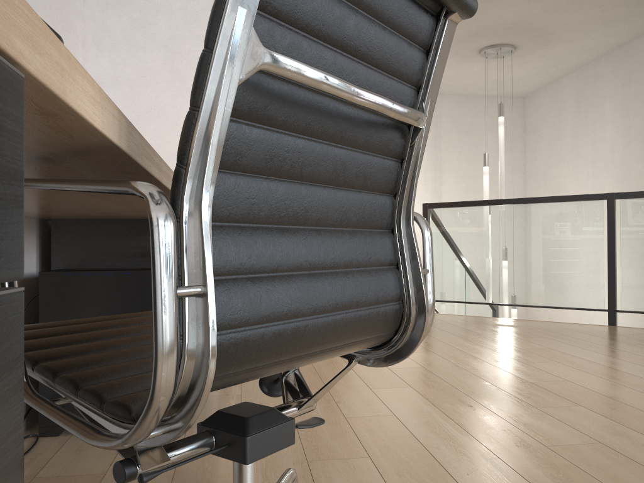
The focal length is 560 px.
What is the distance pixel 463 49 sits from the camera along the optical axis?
5.92 meters

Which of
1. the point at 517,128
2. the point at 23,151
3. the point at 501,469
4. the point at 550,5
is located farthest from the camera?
the point at 517,128

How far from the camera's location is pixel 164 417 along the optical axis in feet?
1.83

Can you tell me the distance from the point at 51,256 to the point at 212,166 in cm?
167

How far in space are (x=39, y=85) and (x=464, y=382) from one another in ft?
7.73

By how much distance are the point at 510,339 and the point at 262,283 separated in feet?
10.7

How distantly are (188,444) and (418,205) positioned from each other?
652 centimetres

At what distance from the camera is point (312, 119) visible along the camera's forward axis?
0.71 metres

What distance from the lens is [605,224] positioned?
6.11 m

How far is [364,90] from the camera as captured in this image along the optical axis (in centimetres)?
67

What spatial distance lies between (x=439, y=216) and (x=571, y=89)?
119 inches

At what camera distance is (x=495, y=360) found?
116 inches

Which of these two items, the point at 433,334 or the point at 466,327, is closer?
the point at 433,334

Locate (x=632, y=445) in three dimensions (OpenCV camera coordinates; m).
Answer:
(0.93, 0.61, 1.67)

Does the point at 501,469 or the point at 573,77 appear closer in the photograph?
the point at 501,469

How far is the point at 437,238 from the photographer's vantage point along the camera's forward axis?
5.07 meters

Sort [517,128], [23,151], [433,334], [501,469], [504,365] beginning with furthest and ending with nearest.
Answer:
[517,128]
[433,334]
[504,365]
[501,469]
[23,151]

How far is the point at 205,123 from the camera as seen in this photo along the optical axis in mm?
559

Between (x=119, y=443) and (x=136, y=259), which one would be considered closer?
(x=119, y=443)

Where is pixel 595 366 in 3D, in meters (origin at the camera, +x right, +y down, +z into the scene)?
(1.37, 0.62, 2.78)

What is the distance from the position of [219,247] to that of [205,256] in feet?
0.19

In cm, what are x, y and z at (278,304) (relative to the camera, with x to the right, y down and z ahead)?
(-5, 8, 68)

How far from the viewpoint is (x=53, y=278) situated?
1.78 m
